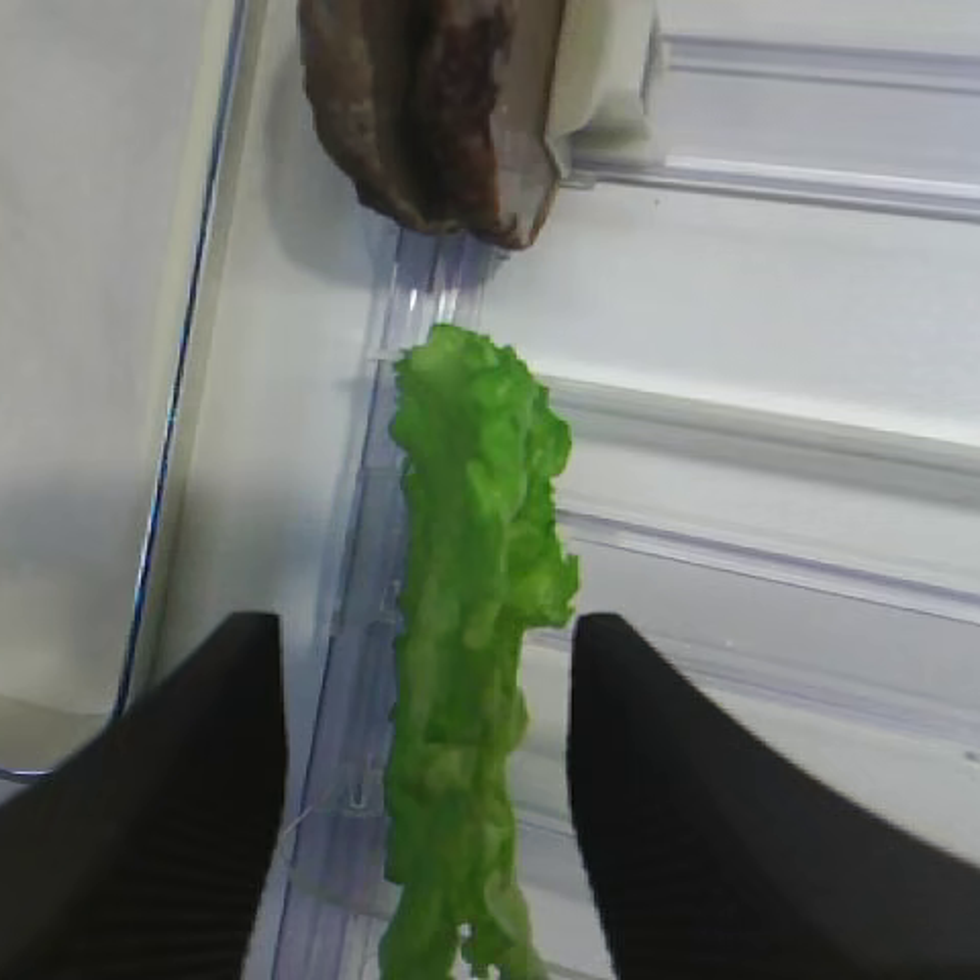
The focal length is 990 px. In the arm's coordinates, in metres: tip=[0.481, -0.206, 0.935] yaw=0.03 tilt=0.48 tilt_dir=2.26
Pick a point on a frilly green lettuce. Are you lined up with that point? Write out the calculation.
Frilly green lettuce: at (480, 615)
Where the gripper would land: (481, 629)
Error right in the picture: about 0.000 m
Error up in the picture: about 0.002 m
Picture right, in the arm's axes = (cos(yaw), sin(yaw)) = (cos(0.03), sin(0.03)) = (1.000, 0.030)
Picture up, in the arm's axes = (-sin(yaw), cos(yaw)) = (-0.030, 1.000)
Move = error right * picture right + error up * picture up = 0.000 * (1.000, 0.030) + 0.002 * (-0.030, 1.000) = (0.000, 0.002) m
New position = tip + move = (0.481, -0.206) + (0.000, 0.002) = (0.481, -0.204) m
Length of the move = sqrt(0.000^2 + 0.002^2) = 0.002 m
Lined up (within 0.02 m)? 0.002 < 0.02, so yes
